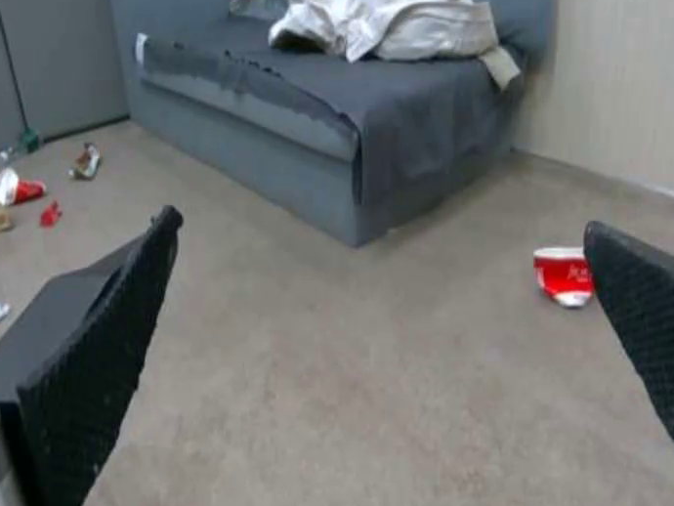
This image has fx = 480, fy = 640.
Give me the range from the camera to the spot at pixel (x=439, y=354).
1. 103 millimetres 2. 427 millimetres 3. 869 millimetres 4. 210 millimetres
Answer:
3.
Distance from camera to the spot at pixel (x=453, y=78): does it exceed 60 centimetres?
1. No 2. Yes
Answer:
2.
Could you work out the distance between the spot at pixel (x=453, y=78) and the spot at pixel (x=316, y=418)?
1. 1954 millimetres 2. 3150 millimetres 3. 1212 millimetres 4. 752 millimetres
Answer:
4.
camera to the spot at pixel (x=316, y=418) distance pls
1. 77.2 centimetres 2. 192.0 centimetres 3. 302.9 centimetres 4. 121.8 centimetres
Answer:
1.
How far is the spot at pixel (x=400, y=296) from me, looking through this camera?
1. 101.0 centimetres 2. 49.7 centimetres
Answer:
1.
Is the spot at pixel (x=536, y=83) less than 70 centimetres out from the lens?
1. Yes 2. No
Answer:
2.
